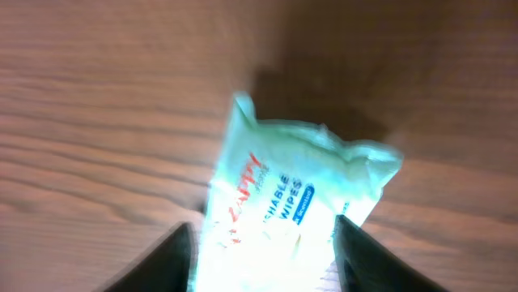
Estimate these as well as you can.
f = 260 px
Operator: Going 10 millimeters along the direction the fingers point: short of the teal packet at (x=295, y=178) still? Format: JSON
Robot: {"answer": true}
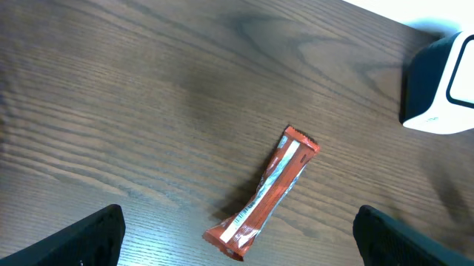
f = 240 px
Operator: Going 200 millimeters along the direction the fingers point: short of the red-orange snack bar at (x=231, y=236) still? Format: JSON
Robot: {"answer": false}
